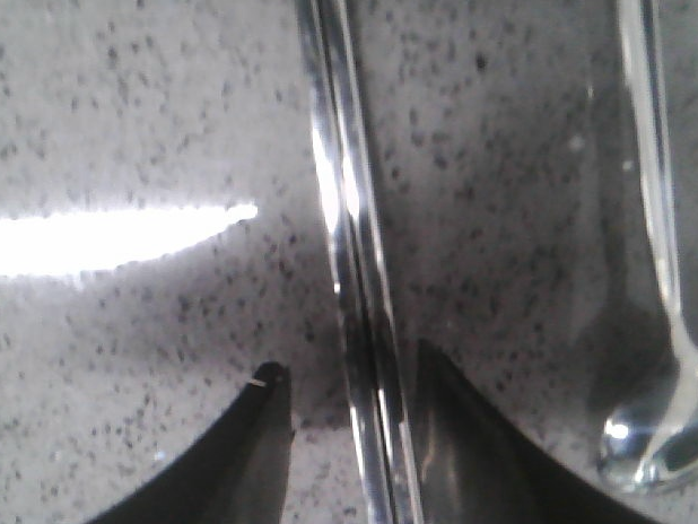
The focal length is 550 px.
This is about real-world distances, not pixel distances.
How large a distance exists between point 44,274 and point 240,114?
5.5 centimetres

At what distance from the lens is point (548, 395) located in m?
0.137

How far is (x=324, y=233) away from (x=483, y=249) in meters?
0.036

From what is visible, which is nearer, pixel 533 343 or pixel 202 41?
pixel 202 41

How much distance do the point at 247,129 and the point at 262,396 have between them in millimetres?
54

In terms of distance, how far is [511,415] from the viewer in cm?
13.8

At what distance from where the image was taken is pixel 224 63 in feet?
0.362

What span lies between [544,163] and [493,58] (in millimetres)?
25

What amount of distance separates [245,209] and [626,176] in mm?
83

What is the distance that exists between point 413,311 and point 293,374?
32 mm

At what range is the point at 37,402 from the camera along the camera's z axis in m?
0.129

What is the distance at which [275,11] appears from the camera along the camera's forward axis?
108 millimetres

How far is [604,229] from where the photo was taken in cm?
12.5

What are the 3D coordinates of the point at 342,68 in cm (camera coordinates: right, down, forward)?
(-0.1, -3.9, 11.2)

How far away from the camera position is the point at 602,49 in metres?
0.114

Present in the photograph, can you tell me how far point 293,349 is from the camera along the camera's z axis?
0.424 feet

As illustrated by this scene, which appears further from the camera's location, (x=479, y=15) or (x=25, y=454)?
(x=25, y=454)

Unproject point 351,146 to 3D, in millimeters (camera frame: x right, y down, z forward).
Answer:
(1, -24, 116)

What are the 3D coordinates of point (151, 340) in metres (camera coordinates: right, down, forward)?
(-0.045, 0.018, 0.126)

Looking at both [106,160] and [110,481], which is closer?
[106,160]

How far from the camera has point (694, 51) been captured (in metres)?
0.115
